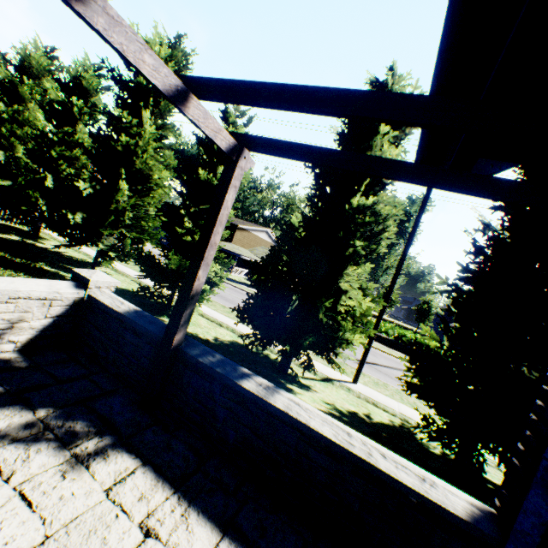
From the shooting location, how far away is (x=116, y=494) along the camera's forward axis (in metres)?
2.03

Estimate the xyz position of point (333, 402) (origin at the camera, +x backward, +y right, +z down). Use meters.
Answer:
(-8.50, 1.85, 4.00)

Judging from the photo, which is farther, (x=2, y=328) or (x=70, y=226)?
(x=70, y=226)

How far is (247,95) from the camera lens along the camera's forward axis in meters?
1.99

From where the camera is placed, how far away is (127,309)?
3484mm

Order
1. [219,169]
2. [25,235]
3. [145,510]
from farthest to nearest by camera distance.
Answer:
[25,235]
[219,169]
[145,510]

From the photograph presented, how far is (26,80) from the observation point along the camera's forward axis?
16609mm

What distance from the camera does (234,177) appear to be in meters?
2.88

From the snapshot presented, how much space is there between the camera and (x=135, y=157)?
12.2 metres

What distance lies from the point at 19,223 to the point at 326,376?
17127 millimetres

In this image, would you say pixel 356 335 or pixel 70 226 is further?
pixel 70 226

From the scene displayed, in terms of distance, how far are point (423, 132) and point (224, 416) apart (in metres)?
3.04

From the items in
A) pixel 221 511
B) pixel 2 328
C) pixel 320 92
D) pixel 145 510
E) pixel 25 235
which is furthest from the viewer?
pixel 25 235

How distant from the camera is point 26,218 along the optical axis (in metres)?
15.2

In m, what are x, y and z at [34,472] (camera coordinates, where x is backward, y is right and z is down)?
(-1.98, -1.73, 1.43)

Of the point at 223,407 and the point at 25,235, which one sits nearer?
the point at 223,407

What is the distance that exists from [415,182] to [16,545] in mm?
3557

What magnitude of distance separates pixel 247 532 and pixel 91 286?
3290mm

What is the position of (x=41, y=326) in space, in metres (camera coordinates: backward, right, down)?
(-3.35, -2.84, 0.64)

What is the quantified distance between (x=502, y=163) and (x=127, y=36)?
9.64 ft

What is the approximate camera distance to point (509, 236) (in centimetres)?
714

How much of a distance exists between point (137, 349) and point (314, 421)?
221 cm

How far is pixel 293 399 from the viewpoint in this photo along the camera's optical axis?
265 centimetres
